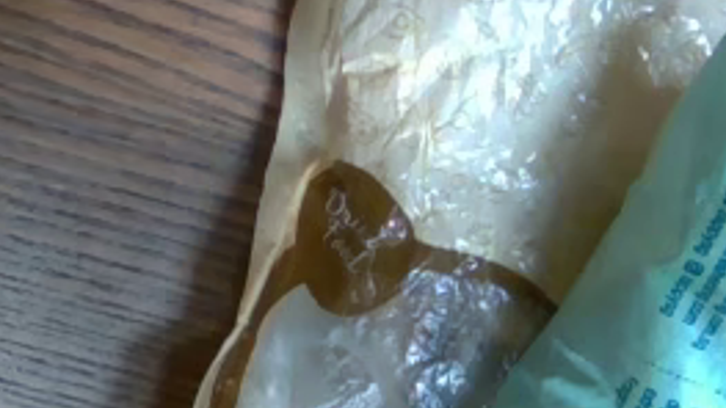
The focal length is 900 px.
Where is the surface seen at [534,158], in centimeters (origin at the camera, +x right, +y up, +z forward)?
(2.2, 0.6, 12.9)

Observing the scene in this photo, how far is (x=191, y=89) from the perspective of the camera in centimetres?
14.7

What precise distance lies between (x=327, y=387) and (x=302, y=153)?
0.038 m

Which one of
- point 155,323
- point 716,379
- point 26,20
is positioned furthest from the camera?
point 155,323

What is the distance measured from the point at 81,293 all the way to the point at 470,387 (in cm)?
7.0

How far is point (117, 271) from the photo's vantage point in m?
0.158

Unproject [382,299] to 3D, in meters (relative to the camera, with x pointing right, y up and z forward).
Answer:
(0.002, -0.014, 0.136)

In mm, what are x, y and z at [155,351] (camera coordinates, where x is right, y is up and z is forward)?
(-39, -28, 166)

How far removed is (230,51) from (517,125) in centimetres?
4.8

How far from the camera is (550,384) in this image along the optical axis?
12.5 centimetres

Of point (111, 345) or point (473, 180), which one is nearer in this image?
point (473, 180)

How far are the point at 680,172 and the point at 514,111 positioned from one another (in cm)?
2.5

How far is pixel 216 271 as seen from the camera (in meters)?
0.161

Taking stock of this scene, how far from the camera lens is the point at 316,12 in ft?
0.475

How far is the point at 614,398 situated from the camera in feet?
0.386

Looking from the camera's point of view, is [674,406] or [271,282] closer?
[674,406]

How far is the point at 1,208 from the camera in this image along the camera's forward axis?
150mm

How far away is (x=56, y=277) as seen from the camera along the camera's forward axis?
157 millimetres

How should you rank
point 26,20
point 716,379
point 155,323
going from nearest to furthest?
point 716,379, point 26,20, point 155,323

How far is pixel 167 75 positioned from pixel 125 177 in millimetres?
20

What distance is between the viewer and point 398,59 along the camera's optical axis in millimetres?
126

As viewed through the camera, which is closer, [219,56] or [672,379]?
[672,379]
